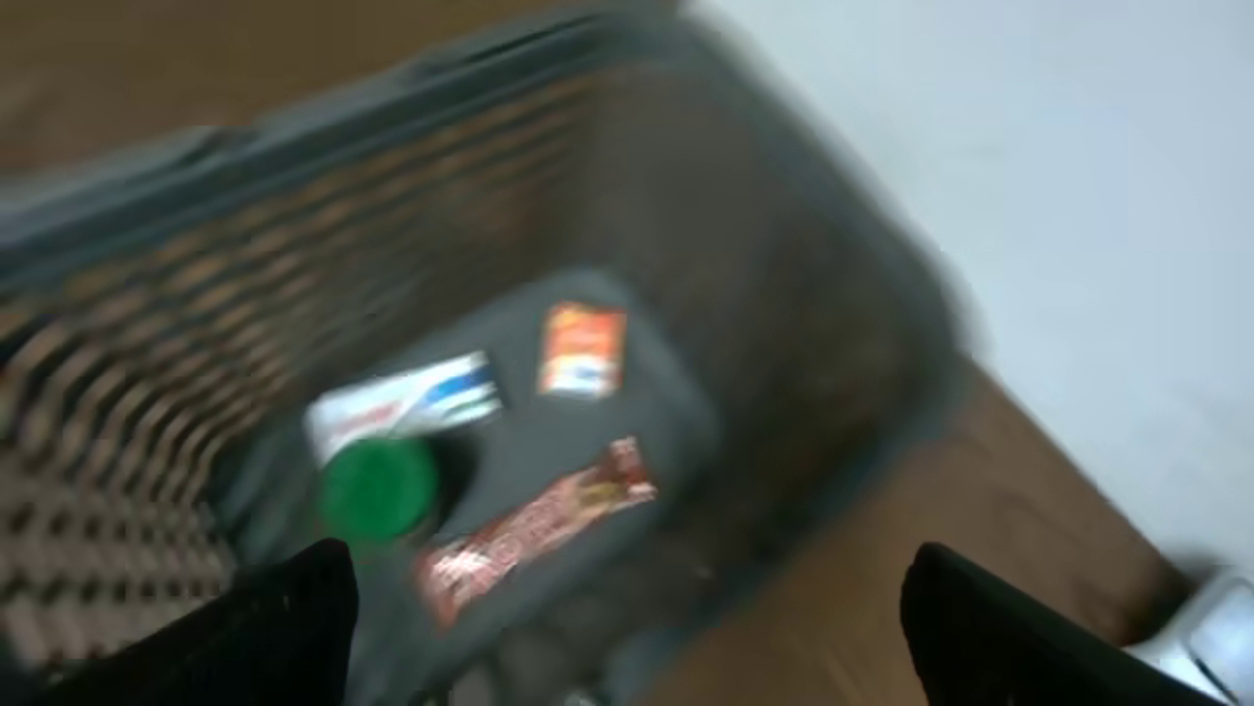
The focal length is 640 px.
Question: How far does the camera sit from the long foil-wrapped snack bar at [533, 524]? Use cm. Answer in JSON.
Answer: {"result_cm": 47.7}

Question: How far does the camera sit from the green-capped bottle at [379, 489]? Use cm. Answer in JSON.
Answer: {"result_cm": 39.2}

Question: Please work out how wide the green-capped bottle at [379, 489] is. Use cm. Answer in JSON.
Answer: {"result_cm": 6.8}

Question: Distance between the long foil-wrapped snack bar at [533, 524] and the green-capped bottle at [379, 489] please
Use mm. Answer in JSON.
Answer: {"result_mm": 127}

